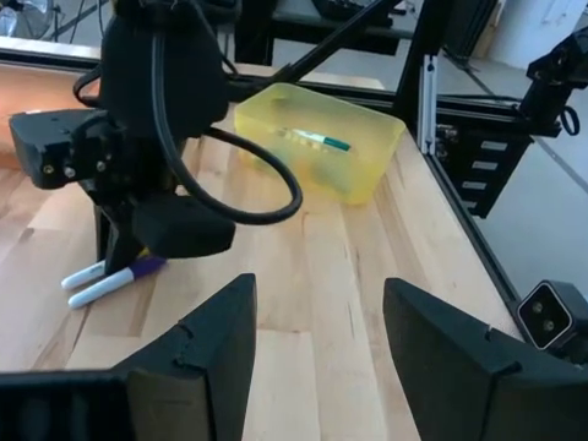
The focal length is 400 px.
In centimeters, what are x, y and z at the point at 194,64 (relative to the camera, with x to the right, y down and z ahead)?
(-5.0, -7.8, 19.8)

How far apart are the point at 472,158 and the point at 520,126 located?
95mm

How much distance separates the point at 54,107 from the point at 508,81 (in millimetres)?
3861

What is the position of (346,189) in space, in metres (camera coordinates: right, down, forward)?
(0.059, -0.036, 0.456)

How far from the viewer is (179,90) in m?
0.199

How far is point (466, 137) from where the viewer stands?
27.57 inches

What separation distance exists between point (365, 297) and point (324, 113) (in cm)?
29.1

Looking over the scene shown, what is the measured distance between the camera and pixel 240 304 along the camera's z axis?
8.5 centimetres

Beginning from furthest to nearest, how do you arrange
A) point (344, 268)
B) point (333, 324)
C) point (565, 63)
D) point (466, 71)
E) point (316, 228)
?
point (466, 71) → point (565, 63) → point (316, 228) → point (344, 268) → point (333, 324)

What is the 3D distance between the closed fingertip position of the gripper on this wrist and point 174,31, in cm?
15.3

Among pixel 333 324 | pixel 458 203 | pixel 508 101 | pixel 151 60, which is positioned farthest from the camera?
pixel 508 101

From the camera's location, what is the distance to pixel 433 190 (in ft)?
1.671

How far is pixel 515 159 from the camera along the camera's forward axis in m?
0.723

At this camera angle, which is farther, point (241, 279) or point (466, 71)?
point (466, 71)

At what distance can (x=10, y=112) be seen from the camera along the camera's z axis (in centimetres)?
50.0

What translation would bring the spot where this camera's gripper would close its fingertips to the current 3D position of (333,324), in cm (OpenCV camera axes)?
(2.4, 6.6, 21.9)

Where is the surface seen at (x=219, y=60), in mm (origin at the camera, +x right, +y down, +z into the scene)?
(-38, -83, 205)

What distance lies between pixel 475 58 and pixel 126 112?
14.445 ft

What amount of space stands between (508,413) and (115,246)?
0.305 meters

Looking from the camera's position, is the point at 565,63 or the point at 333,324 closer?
the point at 333,324

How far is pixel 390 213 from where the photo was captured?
460 millimetres

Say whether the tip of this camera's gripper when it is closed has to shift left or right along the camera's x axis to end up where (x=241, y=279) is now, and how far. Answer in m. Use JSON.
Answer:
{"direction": "left", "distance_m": 0.022}

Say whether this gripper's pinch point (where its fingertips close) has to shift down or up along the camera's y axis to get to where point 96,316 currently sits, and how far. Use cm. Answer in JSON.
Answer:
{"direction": "down", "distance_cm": 5.4}

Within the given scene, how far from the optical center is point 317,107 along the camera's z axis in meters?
0.550

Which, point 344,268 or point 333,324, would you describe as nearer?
point 333,324

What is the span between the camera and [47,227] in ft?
1.207

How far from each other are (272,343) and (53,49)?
67.3cm
